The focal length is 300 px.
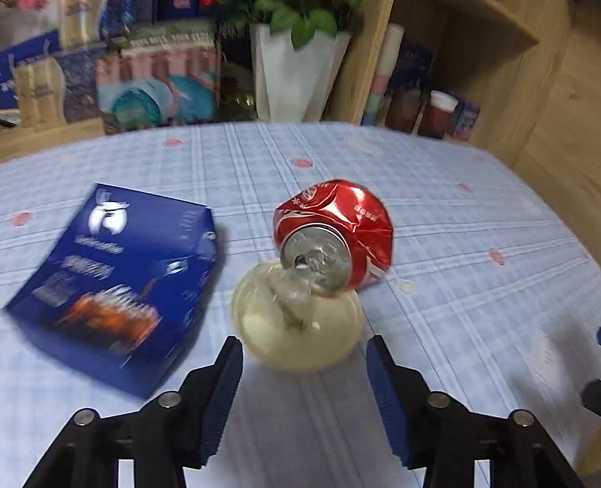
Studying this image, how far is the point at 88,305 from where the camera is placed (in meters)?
0.165

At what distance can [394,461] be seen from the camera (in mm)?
145

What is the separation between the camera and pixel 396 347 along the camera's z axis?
207 mm

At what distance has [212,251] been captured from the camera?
0.218 m

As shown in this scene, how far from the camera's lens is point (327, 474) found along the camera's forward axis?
136mm

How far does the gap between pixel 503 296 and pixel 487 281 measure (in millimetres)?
24

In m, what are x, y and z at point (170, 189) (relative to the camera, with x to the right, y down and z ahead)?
(-0.138, -0.059, 0.299)

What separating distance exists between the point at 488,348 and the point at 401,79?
767 millimetres

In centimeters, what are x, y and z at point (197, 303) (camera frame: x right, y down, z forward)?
(-6.8, 3.9, 19.0)

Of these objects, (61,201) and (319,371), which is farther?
(61,201)

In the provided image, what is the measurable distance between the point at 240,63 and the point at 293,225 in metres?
0.583

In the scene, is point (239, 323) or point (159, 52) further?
point (159, 52)

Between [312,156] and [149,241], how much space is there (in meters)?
0.257

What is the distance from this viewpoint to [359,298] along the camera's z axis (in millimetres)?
236

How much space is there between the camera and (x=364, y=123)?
0.563m

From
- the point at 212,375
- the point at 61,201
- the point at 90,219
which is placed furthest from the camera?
the point at 61,201

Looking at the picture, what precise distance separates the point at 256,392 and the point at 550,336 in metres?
0.310

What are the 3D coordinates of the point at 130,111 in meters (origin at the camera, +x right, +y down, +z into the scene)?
(-0.263, -0.212, 0.388)

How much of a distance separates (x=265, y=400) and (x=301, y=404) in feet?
0.075

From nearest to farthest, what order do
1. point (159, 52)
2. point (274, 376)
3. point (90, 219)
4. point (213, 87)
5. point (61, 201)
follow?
point (274, 376) → point (90, 219) → point (61, 201) → point (159, 52) → point (213, 87)

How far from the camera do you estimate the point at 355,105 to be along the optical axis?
19.35 inches

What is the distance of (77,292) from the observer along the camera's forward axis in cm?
17.1

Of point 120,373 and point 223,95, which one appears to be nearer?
point 120,373
